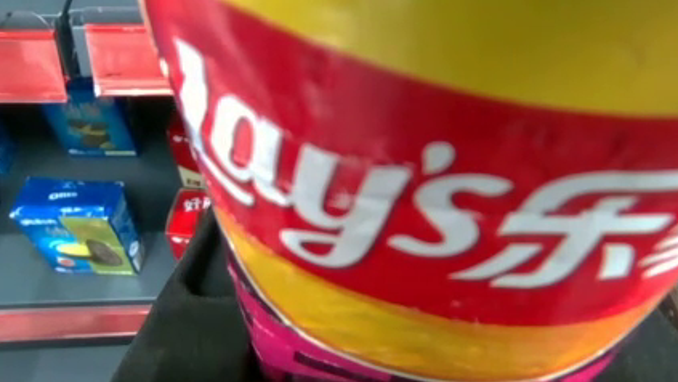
(1) Please determine how far apart point column 117, row 289 and point column 15, row 288 are. (in centimetres) Return JSON.
Solution: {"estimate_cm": 8.3}
(2) how far between point column 5, row 235 and point column 82, row 207
(in centimetres) Return JSON.
Solution: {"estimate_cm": 12.2}
(3) Tell me: point column 114, row 153 or point column 16, row 53, which is nearer the camera? Return JSON.
Solution: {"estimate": "point column 16, row 53"}
(4) In three-dimensional space, how far apart are point column 114, row 153 and point column 90, row 156? (in centimetres) Return JSON.
Solution: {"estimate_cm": 2.2}
(5) Check whether the distance from the camera to point column 5, row 235 exceeds 62 centimetres. Return JSON.
Solution: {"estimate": false}
(6) Depth reading at point column 82, row 207? (in centimetres) Return JSON.
Solution: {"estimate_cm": 39.3}
(7) Give me the depth of point column 90, row 156. (in centimetres) Return JSON.
Solution: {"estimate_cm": 49.9}
